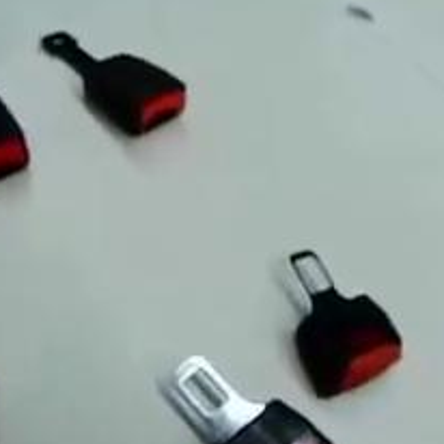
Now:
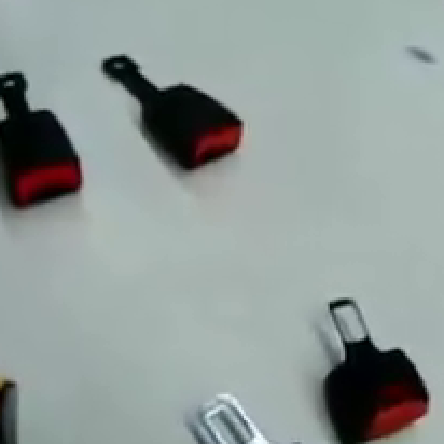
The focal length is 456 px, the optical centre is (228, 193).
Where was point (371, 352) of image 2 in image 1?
[337, 301]
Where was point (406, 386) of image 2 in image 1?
[376, 332]
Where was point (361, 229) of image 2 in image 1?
[312, 183]
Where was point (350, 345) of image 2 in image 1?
[315, 296]
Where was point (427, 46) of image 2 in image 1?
[366, 4]
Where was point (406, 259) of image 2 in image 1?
[361, 209]
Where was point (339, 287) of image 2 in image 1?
[297, 241]
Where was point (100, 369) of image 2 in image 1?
[66, 345]
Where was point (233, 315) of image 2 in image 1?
[194, 277]
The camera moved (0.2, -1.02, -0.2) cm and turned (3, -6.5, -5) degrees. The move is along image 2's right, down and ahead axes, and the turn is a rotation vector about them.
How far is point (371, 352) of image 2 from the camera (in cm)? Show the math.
In image 1: (337, 301)
Lens distortion: too large to triangulate
Depth by eye ~ 23.9 cm
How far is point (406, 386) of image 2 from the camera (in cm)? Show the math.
In image 1: (376, 332)
Lens distortion: too large to triangulate
Depth by eye ~ 21.6 cm
